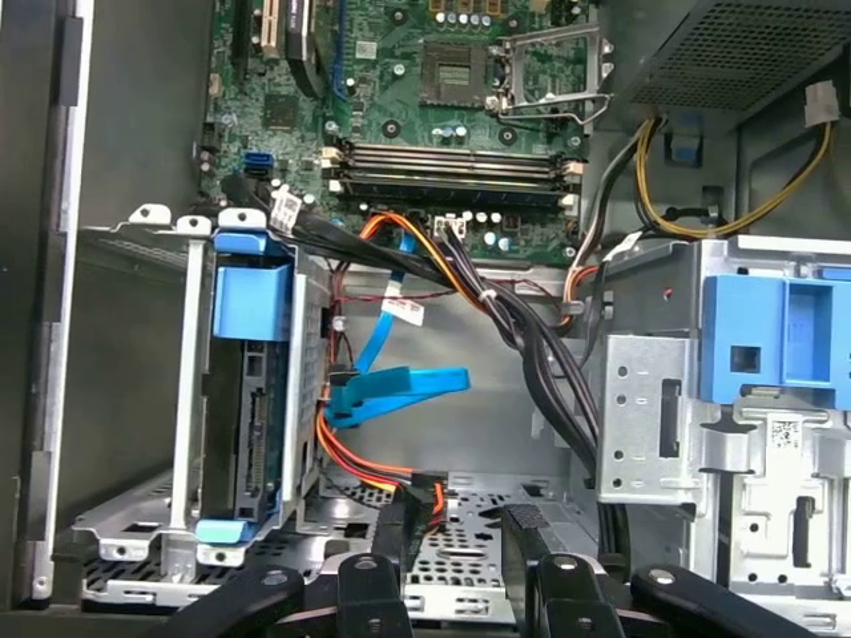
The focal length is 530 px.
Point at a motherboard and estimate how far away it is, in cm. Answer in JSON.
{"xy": [439, 112], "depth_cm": 34.0}
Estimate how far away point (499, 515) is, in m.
0.298
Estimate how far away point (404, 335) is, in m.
0.353
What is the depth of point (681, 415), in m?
0.191
